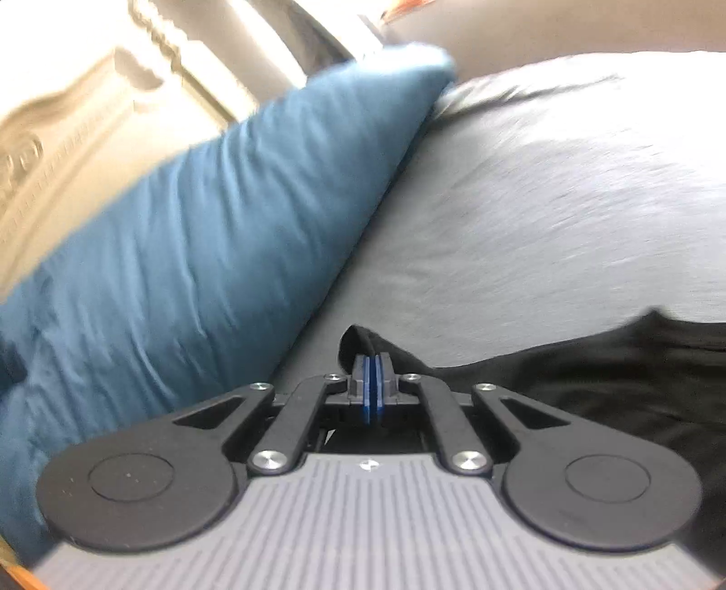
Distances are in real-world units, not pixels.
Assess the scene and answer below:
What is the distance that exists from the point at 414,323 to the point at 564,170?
243 millimetres

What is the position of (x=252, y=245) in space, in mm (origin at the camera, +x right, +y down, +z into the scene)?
(-138, -57, 379)

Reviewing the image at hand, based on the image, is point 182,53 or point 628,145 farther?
point 182,53

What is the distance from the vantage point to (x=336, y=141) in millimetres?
406

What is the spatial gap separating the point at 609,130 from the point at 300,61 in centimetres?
111.7

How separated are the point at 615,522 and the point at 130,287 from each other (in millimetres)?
483

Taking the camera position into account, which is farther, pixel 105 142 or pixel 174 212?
pixel 105 142

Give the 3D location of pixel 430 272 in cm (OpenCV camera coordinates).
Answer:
(6.8, -2.4, 37.0)

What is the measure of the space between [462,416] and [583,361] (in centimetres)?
18.2

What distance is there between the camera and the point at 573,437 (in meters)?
0.061

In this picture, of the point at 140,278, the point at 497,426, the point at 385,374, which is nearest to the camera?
the point at 497,426

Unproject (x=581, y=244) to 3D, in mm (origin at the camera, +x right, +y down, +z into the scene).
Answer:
(192, -44, 261)

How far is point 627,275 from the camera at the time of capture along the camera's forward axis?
21.6 centimetres

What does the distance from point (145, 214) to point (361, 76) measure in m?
0.385

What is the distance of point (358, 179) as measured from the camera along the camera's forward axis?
0.406m

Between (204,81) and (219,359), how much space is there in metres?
0.946

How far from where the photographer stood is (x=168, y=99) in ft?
2.604

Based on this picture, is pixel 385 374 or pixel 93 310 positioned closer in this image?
pixel 385 374

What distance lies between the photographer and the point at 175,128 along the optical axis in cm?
82.6

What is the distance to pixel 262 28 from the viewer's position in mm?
908

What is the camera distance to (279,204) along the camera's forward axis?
0.390 metres

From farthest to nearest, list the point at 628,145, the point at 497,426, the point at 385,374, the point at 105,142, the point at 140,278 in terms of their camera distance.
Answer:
the point at 105,142 > the point at 140,278 > the point at 628,145 > the point at 385,374 > the point at 497,426

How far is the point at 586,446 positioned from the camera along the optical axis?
2.25 inches
